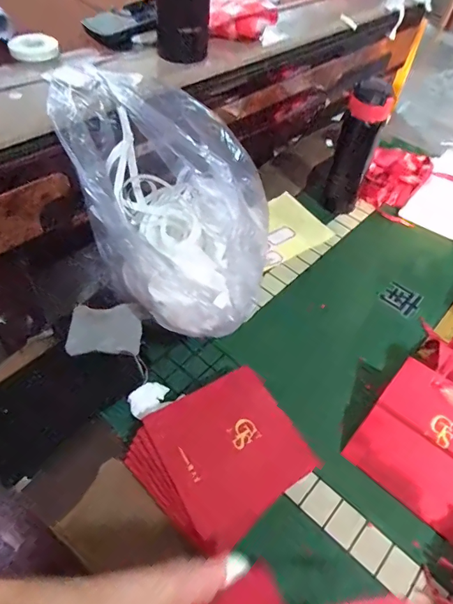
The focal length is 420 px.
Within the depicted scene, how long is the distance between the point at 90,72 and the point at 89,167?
0.325 ft

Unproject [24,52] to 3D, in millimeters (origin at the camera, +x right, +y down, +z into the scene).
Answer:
(-234, -289, 491)

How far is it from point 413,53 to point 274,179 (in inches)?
56.38

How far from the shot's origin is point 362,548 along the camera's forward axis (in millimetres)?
429

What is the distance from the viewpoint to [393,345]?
23.59 inches

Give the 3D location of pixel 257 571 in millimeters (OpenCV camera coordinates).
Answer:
(24, 205, 323)

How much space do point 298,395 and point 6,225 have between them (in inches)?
15.97

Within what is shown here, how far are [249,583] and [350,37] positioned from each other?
29.71 inches

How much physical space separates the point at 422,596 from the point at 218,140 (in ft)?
1.71

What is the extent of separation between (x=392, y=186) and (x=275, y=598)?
690 millimetres

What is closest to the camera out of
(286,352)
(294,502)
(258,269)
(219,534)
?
(219,534)

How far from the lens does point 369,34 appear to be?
0.71 metres

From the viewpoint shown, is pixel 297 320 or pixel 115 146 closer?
pixel 115 146

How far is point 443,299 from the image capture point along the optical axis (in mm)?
649

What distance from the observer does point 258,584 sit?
31.8 cm

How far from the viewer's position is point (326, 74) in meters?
0.70

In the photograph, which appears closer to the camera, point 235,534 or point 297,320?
point 235,534

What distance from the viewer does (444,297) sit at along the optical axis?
65.2cm

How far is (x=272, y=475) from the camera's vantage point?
436mm

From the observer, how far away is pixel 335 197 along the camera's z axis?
72.7 cm

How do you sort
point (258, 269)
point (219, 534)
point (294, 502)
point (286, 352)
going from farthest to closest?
point (286, 352)
point (258, 269)
point (294, 502)
point (219, 534)

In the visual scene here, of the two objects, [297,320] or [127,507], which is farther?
[297,320]

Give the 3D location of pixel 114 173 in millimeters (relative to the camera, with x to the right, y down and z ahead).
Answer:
(-119, -135, 448)
